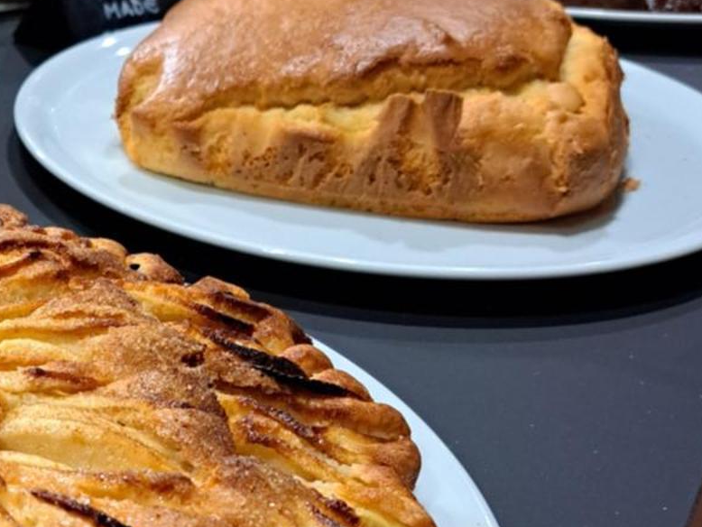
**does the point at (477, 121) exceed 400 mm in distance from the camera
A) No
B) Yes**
B

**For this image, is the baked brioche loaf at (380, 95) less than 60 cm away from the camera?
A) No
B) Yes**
A

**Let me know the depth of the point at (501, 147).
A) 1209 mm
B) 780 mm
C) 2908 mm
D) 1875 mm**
B

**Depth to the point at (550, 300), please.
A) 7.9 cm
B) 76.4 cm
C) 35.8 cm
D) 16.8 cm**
B

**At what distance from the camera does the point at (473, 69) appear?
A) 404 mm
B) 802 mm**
B

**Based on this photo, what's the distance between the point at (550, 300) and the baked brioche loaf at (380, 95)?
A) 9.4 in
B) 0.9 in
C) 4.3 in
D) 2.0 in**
C

